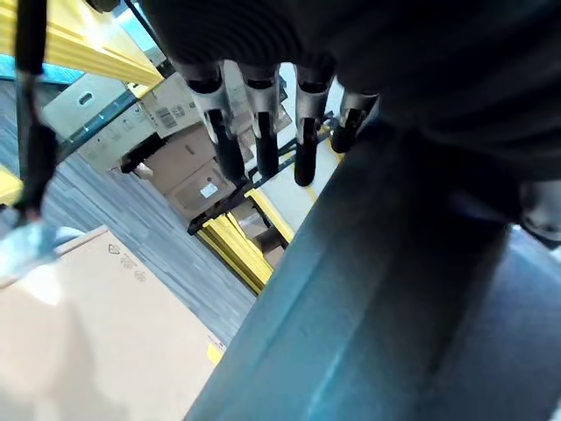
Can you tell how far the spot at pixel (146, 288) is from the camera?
433 millimetres.
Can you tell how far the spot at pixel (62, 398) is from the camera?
239 millimetres.
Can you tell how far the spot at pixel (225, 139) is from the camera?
125 millimetres.
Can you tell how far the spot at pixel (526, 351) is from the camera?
86 millimetres.
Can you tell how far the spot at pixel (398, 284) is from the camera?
94 millimetres.
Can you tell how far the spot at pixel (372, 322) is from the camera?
93 millimetres.
